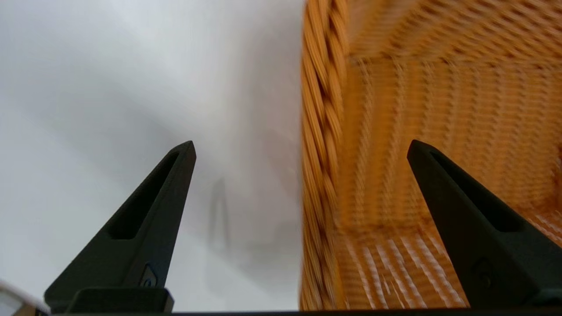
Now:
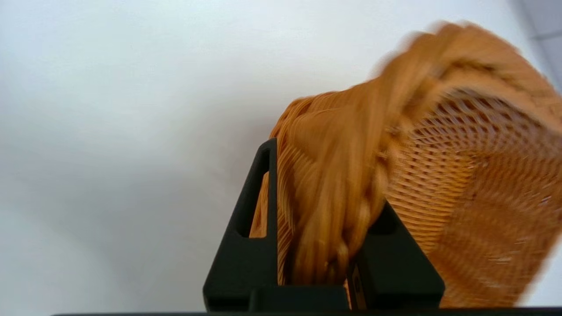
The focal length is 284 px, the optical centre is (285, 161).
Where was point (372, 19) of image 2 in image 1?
out of view
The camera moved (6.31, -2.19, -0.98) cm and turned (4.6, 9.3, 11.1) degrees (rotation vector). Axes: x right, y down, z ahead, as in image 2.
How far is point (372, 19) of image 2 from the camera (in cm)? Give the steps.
Same point in image 1: out of view, so can't triangulate
Estimated depth ≈ 27.3 cm
